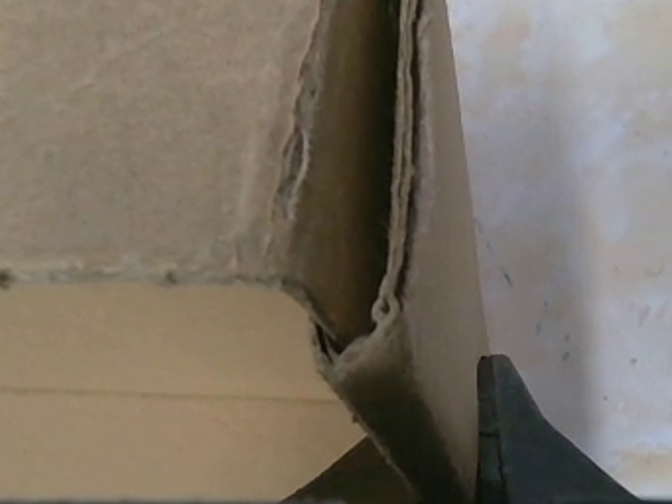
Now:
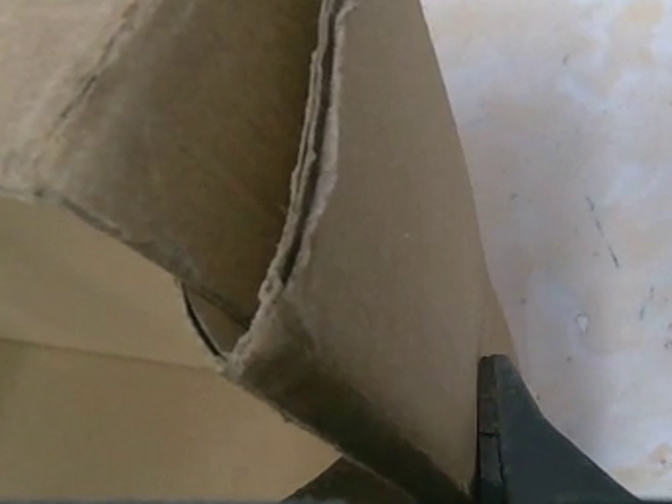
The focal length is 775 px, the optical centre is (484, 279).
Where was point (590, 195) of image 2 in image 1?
[478, 218]
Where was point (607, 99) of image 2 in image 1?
[486, 120]
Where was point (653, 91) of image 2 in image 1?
[528, 107]
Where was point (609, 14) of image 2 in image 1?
[480, 36]
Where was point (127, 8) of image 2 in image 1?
moved
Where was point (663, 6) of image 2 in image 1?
[530, 22]
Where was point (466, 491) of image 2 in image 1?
on the gripper
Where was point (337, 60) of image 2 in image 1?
moved
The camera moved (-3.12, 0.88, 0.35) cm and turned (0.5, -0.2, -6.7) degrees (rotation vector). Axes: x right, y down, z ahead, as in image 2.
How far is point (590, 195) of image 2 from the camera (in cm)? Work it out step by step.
Match in image 1: (478, 218)
Lens distortion: small
Without the rotation = (478, 218) rotated by (-0.5, 0.2, 6.7) degrees = (487, 225)
Shift in x = 487 - 590 = -103 px
Pixels from centre = 487 - 484 = 3 px
Depth = (focal length × move right - pixels from centre × move ahead) / shift = (775 × (-3.12) - 3 × 0.35) / (-103) = (-2418 - 1.05) / (-103) = -2419.05 / (-103) = 23.5 cm
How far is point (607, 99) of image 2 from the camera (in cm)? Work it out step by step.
Match in image 1: (486, 120)
Lens distortion: small
Without the rotation = (486, 120) rotated by (-0.5, 0.2, 6.7) degrees = (507, 128)
Shift in x = 507 - 607 = -100 px
Pixels from centre = 507 - 484 = 23 px
Depth = (focal length × move right - pixels from centre × move ahead) / shift = (775 × (-3.12) - 23 × 0.35) / (-100) = (-2418 - 8.05) / (-100) = -2426.05 / (-100) = 24.3 cm
